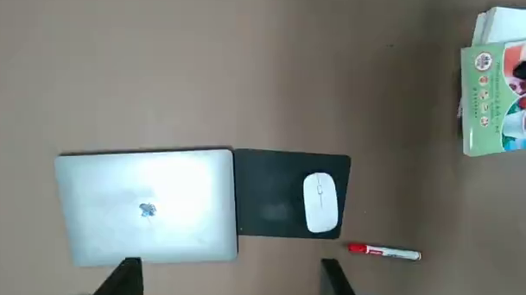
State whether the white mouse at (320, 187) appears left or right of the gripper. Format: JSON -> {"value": "right"}
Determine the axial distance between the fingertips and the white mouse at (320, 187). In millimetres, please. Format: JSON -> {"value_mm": 424}
